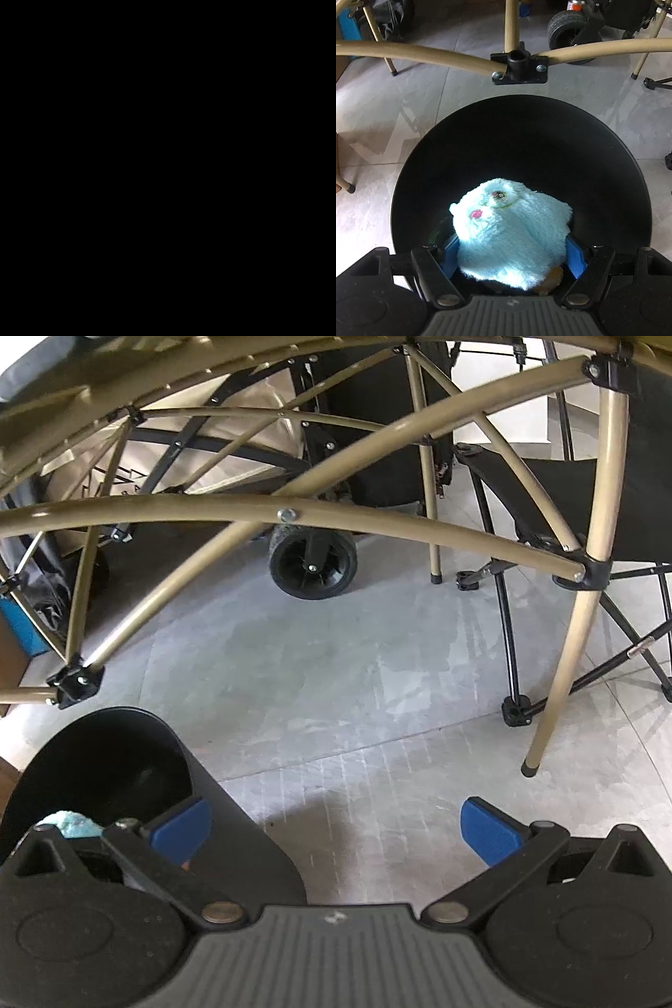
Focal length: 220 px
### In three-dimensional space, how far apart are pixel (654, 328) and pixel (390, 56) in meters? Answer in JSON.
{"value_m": 0.221}

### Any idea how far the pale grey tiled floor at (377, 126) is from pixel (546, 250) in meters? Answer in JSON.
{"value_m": 0.608}

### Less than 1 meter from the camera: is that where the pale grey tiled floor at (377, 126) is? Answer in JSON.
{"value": true}

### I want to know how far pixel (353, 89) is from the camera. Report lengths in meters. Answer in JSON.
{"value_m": 0.646}

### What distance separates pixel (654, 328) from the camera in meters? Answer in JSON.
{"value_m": 0.036}

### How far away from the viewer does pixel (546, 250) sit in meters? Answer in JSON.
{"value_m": 0.121}

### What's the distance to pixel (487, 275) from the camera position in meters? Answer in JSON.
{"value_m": 0.115}

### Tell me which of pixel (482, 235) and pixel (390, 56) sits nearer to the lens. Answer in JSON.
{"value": "pixel (482, 235)"}

